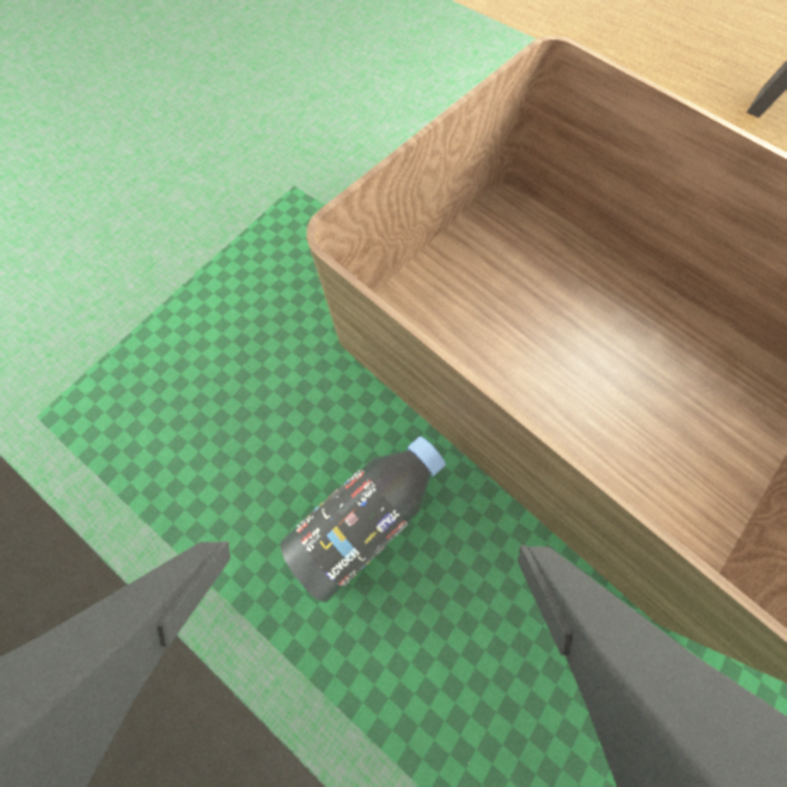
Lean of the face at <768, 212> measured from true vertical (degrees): 0
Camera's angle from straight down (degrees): 18
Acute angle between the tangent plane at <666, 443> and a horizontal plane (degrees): 0
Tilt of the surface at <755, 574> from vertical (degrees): 0
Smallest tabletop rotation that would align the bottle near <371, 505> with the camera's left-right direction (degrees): 42
